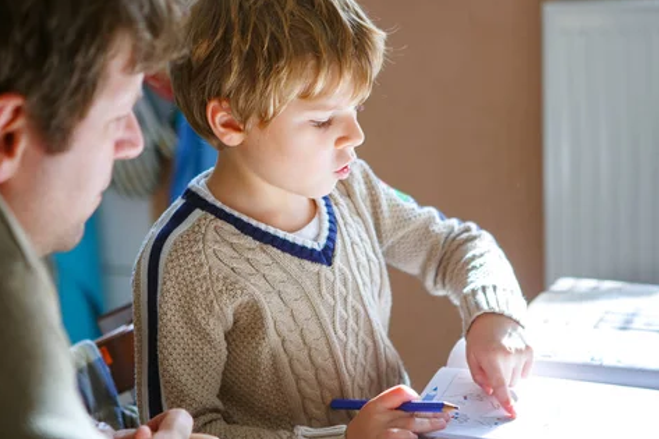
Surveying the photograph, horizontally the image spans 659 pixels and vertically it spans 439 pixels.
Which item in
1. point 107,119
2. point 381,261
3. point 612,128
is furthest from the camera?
point 612,128

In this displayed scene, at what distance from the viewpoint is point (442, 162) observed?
8.86 feet

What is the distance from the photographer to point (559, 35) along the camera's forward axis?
237 centimetres

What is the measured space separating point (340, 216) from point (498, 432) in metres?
0.47

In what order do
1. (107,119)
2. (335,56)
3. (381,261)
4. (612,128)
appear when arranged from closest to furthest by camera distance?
(107,119) < (335,56) < (381,261) < (612,128)

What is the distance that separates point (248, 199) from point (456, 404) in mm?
391

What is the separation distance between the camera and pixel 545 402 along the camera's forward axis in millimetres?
1214

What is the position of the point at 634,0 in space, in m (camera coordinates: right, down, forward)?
(0.65, -0.47, 2.28)

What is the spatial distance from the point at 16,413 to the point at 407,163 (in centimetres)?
216

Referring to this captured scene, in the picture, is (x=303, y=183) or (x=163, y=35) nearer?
(x=163, y=35)

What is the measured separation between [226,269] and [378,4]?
1.48m

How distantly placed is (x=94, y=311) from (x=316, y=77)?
205 cm

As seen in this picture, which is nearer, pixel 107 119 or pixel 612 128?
pixel 107 119

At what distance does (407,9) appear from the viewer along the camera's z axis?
263 cm

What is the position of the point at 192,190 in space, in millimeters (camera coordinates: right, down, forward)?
(-180, -38, 1390)

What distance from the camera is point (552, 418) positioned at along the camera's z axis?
116cm

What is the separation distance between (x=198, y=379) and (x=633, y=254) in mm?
1438

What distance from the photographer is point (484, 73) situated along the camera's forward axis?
8.51 ft

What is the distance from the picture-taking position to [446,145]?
2.69 m

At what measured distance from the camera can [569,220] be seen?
8.10 feet

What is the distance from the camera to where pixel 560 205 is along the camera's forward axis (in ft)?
8.11

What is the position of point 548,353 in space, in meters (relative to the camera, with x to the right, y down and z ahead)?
(0.28, 0.17, 1.36)

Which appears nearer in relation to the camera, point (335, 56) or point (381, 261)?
point (335, 56)
